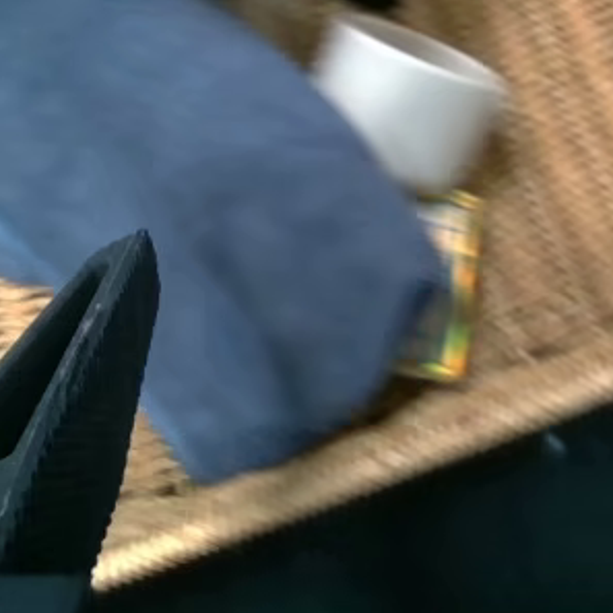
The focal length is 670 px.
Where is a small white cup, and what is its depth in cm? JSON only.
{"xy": [413, 91], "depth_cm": 19.6}
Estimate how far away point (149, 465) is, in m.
0.223
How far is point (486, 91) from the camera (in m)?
0.205
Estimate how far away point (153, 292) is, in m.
0.122
